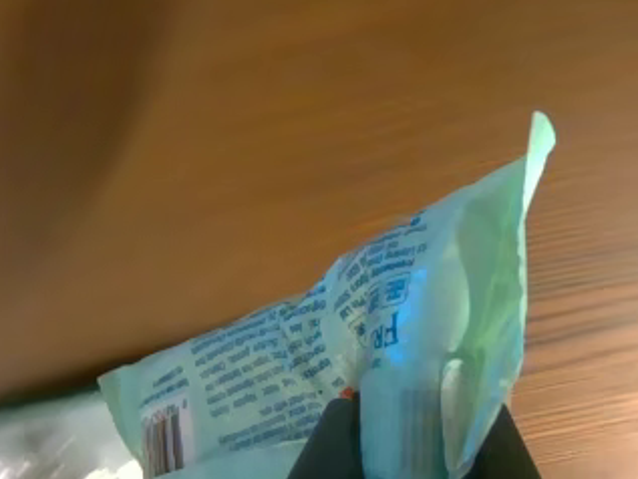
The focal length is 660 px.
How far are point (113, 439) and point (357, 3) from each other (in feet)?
0.573

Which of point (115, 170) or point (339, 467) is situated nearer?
point (339, 467)

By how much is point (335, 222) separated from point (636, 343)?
0.118 meters

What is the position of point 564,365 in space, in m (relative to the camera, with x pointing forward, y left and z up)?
(0.233, -0.090, -0.046)

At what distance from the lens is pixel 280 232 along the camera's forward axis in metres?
0.233

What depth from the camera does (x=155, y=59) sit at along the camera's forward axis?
0.222 metres

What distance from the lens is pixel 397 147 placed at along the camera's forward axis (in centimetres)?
21.9

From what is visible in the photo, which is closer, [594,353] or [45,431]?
[594,353]

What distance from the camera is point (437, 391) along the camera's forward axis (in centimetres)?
7.8

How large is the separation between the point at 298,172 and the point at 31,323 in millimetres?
116

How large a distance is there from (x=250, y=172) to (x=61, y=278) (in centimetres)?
8.1

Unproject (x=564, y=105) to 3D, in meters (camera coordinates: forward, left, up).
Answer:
(0.206, -0.082, 0.044)

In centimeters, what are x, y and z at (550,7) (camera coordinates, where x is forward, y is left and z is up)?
(19.8, -7.4, 7.5)

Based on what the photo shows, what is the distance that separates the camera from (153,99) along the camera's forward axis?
22.6cm

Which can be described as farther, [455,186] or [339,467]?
[455,186]

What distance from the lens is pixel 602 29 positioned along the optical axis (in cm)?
19.8

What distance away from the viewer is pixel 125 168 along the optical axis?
23.4cm

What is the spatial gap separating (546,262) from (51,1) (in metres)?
0.188

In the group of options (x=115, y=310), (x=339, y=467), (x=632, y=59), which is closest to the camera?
(x=339, y=467)

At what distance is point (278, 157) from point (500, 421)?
0.157m

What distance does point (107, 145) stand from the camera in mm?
233

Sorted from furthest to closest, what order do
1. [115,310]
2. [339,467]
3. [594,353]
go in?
[115,310], [594,353], [339,467]

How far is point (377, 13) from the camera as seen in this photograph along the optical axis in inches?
8.14
